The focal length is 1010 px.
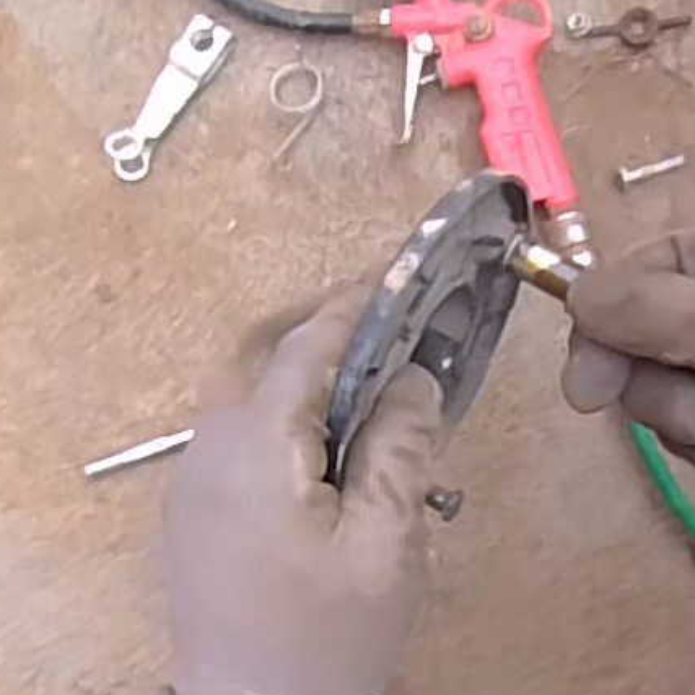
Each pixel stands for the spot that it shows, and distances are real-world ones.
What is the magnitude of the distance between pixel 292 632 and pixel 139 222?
1.043 feet

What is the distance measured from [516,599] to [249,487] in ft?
0.901

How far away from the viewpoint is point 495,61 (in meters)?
0.503

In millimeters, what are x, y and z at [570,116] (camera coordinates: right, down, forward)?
(114, -118, 526)

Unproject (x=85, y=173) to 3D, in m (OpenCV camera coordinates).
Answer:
(-0.145, -0.096, 0.555)

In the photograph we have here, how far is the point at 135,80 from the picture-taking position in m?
0.554

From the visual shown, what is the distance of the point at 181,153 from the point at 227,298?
8.3cm

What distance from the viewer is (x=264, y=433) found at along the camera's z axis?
0.946 ft

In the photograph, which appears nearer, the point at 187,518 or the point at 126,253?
the point at 187,518

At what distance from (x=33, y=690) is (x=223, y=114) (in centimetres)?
33.6

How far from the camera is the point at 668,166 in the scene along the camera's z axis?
520 mm

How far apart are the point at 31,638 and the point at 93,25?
34.4 centimetres

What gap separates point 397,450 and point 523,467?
23.6 centimetres

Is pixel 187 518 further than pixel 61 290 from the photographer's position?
No

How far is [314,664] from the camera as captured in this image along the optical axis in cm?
28.3

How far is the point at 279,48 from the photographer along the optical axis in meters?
0.537

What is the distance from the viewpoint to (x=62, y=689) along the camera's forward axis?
0.553 m

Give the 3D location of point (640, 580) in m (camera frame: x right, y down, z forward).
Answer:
(0.146, 0.117, 0.511)

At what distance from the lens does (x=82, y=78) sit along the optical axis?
0.559 m

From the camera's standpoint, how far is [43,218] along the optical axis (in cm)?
55.4
